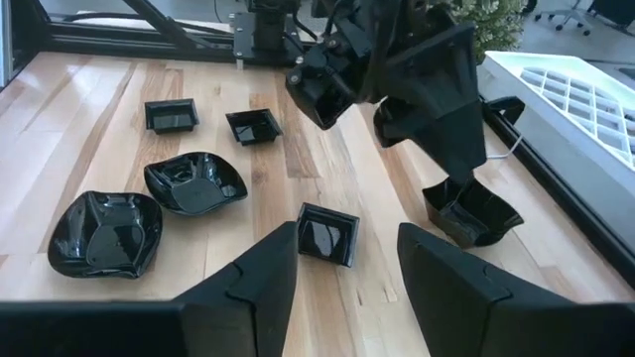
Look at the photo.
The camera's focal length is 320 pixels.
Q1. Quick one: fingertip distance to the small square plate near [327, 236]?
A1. 0.224m

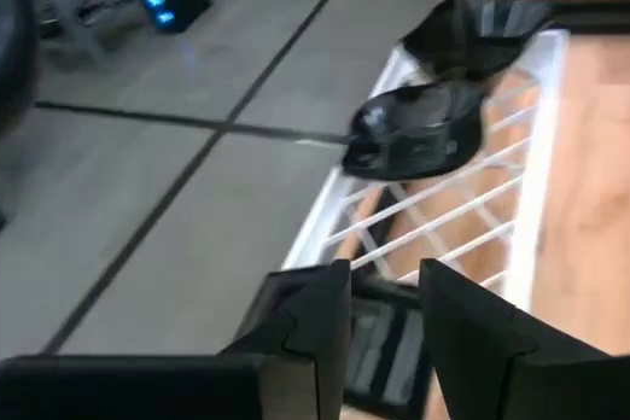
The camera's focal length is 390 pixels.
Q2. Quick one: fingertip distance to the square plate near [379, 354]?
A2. 0.094m

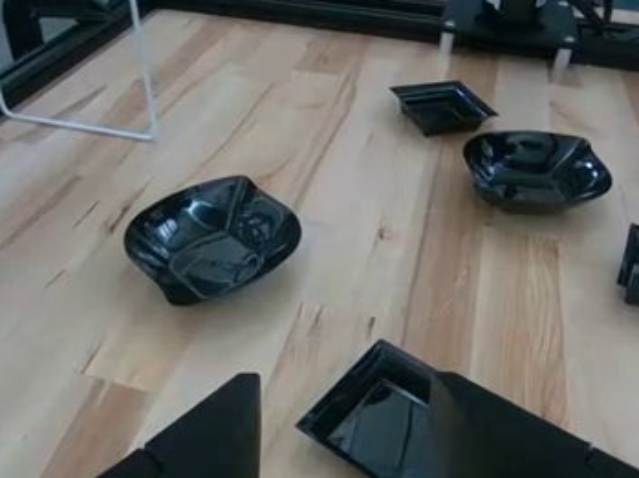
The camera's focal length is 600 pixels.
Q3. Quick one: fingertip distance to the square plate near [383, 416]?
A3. 0.145m

